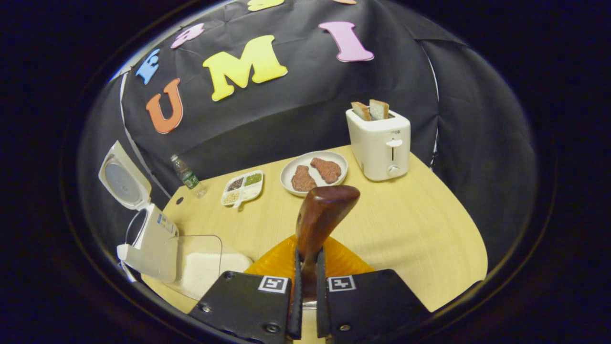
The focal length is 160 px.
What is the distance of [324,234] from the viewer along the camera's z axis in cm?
9.0

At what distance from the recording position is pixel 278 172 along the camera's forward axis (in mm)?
547

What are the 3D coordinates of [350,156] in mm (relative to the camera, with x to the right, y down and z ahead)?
(149, -69, 505)

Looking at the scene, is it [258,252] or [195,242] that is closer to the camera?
[258,252]

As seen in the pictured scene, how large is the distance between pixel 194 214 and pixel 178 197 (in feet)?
1.047

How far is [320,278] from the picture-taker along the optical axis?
72mm

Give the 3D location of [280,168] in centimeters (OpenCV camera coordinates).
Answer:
(-9.5, -2.6, 56.3)

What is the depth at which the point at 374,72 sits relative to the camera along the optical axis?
1.577 ft

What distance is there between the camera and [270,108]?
1.907 feet

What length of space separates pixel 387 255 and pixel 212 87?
2.964 feet

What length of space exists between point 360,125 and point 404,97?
20.12 inches

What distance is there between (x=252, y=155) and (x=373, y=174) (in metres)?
0.551

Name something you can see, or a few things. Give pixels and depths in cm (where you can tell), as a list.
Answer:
- cooker (150, 239)
- plate (291, 168): 52.0 cm
- divided dish (243, 187): 51.0 cm
- small bottle (185, 176): 48.4 cm
- brown wooden spoon (324, 210): 7.7 cm
- white toaster (379, 144): 30.0 cm

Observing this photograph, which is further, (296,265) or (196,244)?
(196,244)

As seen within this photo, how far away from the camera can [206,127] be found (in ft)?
1.973

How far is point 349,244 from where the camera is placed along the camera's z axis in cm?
26.2

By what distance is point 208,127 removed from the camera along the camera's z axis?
60.1 centimetres

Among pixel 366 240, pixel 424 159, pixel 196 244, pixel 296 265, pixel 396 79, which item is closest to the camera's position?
pixel 296 265
